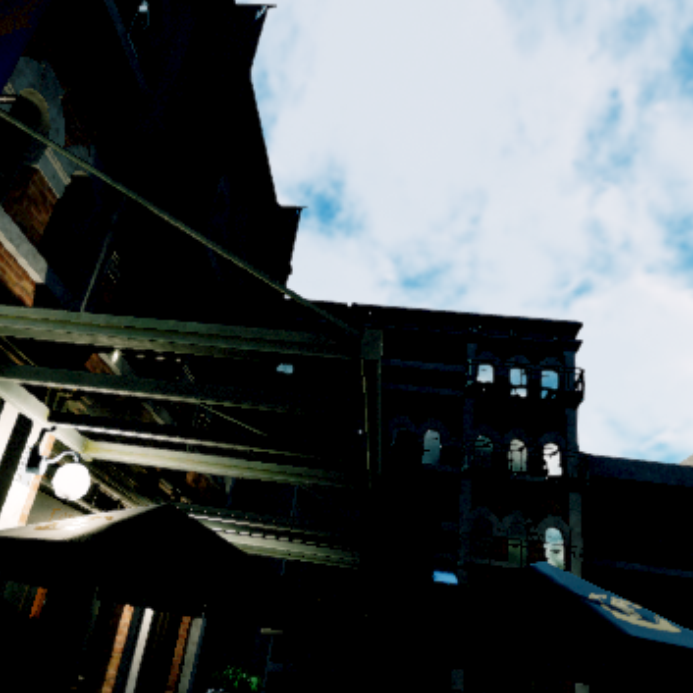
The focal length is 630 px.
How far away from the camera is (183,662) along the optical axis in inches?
422

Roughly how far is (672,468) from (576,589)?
18799mm

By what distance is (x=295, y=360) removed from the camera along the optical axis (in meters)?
3.50

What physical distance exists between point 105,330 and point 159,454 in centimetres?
277

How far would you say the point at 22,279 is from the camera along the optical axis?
5219 mm

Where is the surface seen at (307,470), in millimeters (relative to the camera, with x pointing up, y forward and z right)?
(-1165, 5906, -392)

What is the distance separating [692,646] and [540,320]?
1752 cm

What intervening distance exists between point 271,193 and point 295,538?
6827 mm

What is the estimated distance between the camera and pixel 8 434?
5.23 meters

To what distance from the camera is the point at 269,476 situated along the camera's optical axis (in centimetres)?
591

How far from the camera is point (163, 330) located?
353 centimetres

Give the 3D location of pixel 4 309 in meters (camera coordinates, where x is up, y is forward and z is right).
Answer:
(0.22, 3.63, -2.06)

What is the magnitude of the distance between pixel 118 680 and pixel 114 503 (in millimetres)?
2320

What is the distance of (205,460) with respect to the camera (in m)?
5.98

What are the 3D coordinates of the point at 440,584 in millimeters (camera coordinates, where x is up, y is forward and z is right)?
(-5854, 15741, 2251)

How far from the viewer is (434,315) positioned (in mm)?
21213

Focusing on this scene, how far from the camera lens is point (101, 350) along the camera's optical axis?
5781 millimetres
